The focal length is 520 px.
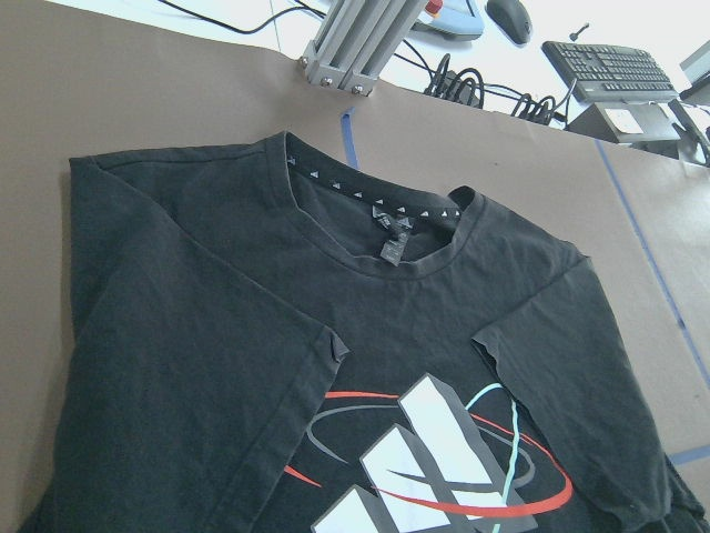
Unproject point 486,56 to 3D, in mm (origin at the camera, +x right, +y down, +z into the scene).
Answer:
(223, -364, 879)

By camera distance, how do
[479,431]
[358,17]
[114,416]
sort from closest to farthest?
[114,416], [479,431], [358,17]

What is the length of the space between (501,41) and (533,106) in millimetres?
243

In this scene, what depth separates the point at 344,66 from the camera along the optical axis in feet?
1.493

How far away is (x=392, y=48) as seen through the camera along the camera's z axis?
446mm

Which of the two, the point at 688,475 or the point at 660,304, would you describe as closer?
the point at 688,475

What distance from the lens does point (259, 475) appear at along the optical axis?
11.46 inches

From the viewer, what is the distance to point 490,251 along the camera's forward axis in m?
0.469

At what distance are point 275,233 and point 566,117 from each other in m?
0.691

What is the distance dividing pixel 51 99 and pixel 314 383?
257mm

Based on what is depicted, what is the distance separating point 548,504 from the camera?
378 mm

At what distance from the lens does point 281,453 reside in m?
0.302

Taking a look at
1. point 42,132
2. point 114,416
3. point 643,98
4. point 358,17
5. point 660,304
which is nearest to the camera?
point 114,416

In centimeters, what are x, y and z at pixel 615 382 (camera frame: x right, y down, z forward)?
(22.9, 10.0, 45.5)

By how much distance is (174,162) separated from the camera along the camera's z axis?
14.12 inches

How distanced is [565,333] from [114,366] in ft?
1.227

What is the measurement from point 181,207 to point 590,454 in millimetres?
366

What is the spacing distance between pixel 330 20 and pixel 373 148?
0.112 meters

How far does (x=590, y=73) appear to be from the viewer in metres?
1.018

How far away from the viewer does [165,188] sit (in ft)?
1.137

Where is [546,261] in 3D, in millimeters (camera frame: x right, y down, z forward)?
(183, -8, 496)

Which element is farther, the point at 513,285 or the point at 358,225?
the point at 513,285

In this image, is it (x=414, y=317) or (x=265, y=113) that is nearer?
(x=414, y=317)
